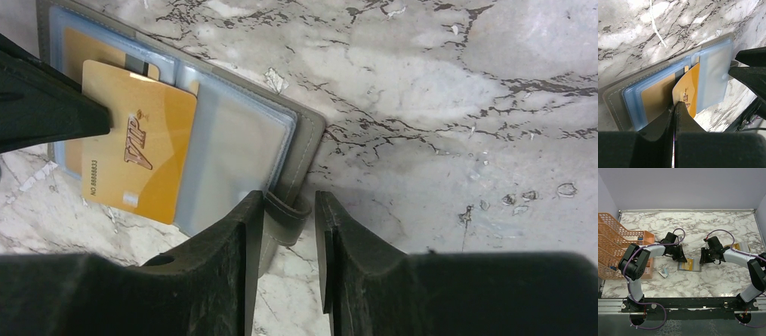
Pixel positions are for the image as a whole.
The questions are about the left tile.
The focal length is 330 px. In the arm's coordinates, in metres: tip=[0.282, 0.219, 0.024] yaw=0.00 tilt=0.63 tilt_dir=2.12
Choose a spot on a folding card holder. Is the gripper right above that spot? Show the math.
Folding card holder: pixel (240, 151)
Spot straight below the gripper: (298, 188)
Offset right in the picture ≈ -0.029 m
Offset up in the picture ≈ 0.016 m
Picture right, in the arm's axes = (cos(yaw), sin(yaw)) = (cos(0.00), sin(0.00)) = (1.000, 0.000)
Picture up, in the arm's axes = (-sin(yaw), cos(yaw)) = (0.000, 1.000)
Move = offset right * picture right + offset up * picture up = -0.029 * (1.000, 0.000) + 0.016 * (0.000, 1.000) = (-0.029, 0.016) m
New position = tip + move = (0.282, 0.219) + (-0.029, 0.016) = (0.253, 0.235) m
Length of the move = sqrt((-0.029)^2 + 0.016^2) = 0.033 m
Lined up (within 0.02 m)? 0.033 >= 0.02, so no
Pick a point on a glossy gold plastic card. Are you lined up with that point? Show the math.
Glossy gold plastic card: pixel (136, 151)
Spot straight below the gripper: (298, 188)
Offset right in the picture ≈ -0.087 m
Offset up in the picture ≈ 0.012 m
Picture right, in the arm's axes = (cos(yaw), sin(yaw)) = (cos(0.00), sin(0.00)) = (1.000, 0.000)
Picture up, in the arm's axes = (-sin(yaw), cos(yaw)) = (0.000, 1.000)
Move = offset right * picture right + offset up * picture up = -0.087 * (1.000, 0.000) + 0.012 * (0.000, 1.000) = (-0.087, 0.012) m
New position = tip + move = (0.282, 0.219) + (-0.087, 0.012) = (0.195, 0.231) m
Length of the move = sqrt((-0.087)^2 + 0.012^2) = 0.088 m
Lined up (within 0.02 m)? 0.088 >= 0.02, so no
